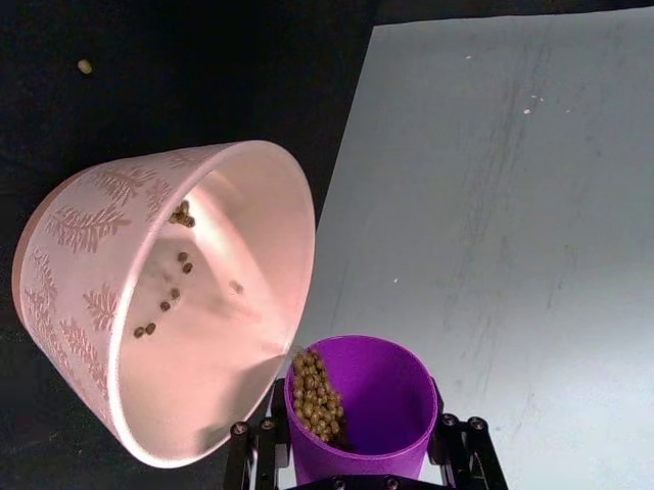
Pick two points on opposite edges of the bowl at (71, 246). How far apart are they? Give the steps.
Real span ≈ 12.2 cm
Edges: (66, 380), (303, 175)
Span in pixels = √((303 − 66)² + (380 − 175)²) = 313 px
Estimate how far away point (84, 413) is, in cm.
20.1
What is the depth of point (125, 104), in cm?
18.2
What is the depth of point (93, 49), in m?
0.16
